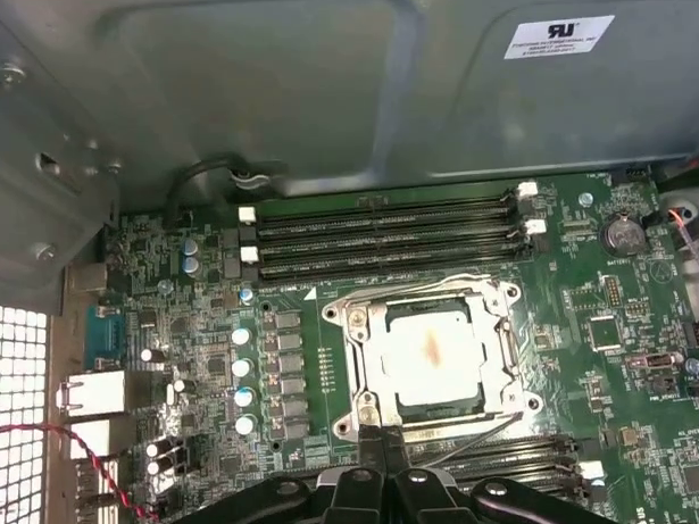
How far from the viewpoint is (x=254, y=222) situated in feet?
0.727

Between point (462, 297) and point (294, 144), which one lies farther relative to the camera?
point (462, 297)

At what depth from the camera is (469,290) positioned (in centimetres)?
22.6

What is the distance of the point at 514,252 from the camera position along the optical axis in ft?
0.761

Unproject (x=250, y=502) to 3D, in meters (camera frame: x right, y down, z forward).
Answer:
(-0.021, 0.052, 0.096)

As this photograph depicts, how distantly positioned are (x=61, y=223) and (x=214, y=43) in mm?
86

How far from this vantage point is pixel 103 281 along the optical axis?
0.201 m

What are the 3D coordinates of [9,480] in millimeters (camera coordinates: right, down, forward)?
(-119, 77, 157)

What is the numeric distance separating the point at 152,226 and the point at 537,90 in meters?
0.191

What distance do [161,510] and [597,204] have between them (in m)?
0.262

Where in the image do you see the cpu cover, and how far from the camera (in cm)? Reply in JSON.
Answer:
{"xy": [366, 368], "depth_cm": 21.4}

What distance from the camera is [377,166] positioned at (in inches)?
8.83

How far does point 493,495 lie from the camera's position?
105 mm

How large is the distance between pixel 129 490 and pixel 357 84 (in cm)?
20.1

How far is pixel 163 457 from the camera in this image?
19.8cm

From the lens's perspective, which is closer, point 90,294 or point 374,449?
point 374,449

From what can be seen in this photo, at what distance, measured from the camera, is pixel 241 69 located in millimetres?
146
